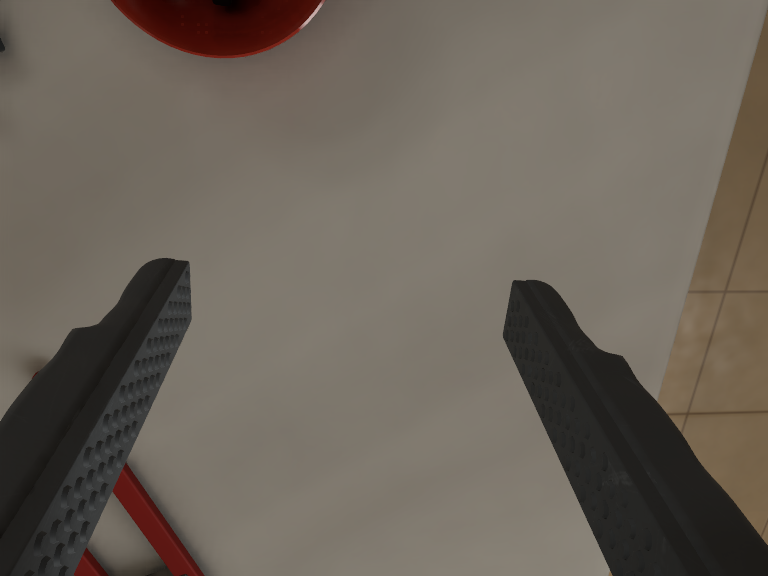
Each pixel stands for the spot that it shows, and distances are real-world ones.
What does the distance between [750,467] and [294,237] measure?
63.29 inches

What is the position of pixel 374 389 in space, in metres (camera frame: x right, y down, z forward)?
(-0.007, 0.077, 0.492)

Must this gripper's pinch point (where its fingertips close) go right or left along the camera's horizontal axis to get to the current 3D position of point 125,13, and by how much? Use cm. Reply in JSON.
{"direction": "left", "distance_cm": 11.6}

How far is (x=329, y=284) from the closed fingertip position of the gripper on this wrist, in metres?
0.283

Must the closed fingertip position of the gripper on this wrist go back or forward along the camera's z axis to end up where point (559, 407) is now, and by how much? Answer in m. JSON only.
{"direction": "back", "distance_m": 0.038}

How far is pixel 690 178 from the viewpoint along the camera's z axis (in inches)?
17.37

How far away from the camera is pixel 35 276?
1.395ft

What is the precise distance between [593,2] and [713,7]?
75 millimetres

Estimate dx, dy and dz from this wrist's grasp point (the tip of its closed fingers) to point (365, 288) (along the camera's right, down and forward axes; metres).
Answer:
(-0.005, -0.003, 0.285)

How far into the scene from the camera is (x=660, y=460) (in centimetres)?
10.3

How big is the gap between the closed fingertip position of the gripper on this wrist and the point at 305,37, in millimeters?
259

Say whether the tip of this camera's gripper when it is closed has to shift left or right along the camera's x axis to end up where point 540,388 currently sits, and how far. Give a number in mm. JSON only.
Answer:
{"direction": "right", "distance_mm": 42}

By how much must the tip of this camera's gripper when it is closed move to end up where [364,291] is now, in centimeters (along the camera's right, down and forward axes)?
(-0.5, -0.1, 28.6)

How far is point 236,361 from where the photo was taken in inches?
18.46

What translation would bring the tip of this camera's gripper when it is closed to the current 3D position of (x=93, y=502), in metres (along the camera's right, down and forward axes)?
(-0.036, 0.030, -0.069)

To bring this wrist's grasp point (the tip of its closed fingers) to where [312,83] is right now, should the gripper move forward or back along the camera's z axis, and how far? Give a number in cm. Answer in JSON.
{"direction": "forward", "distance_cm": 22.1}

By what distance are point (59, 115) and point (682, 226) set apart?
411 millimetres

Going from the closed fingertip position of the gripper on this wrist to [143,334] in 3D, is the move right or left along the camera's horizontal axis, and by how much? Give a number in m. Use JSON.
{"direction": "left", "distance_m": 0.038}

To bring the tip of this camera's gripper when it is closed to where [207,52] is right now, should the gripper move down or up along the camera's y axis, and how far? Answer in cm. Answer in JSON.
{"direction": "up", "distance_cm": 12.0}

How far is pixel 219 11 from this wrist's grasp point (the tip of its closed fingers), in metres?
0.254
